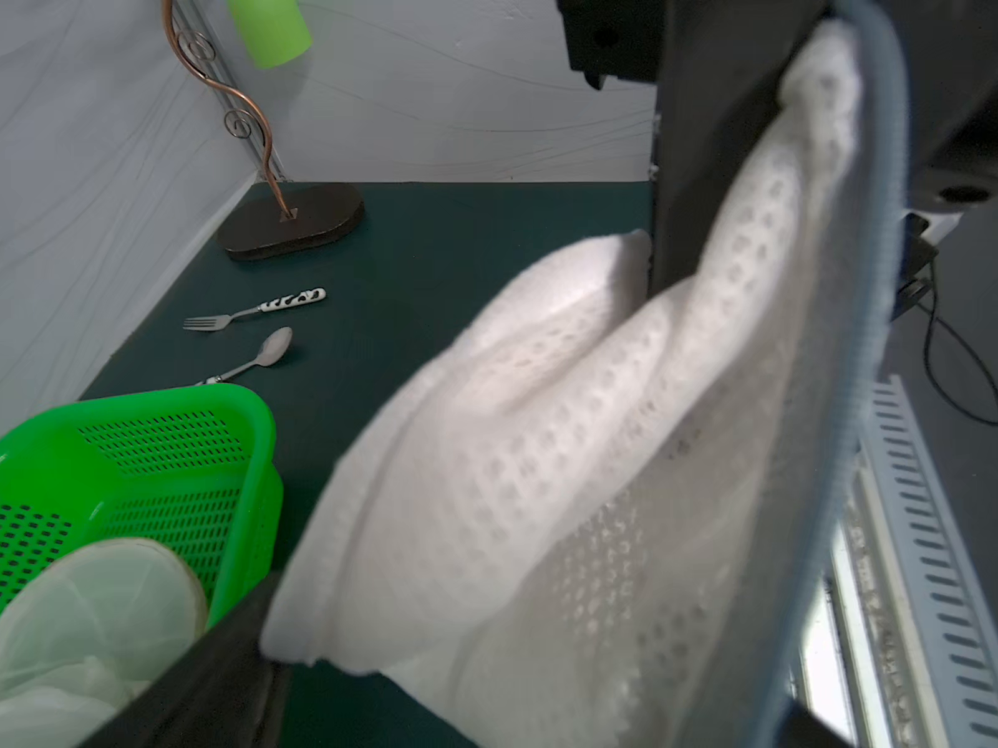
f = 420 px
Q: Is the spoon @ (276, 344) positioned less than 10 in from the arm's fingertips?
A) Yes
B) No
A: B
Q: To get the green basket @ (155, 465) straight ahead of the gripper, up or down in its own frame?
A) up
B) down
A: B
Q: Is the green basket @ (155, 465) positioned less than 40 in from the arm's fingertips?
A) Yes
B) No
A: A
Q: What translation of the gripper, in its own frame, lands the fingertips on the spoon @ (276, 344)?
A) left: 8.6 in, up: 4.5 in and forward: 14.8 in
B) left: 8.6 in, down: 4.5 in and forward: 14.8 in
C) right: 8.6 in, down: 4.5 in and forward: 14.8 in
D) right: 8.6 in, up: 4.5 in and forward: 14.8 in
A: B
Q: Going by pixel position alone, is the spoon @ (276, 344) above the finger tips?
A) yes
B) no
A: A
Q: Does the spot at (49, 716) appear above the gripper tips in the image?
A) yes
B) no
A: B
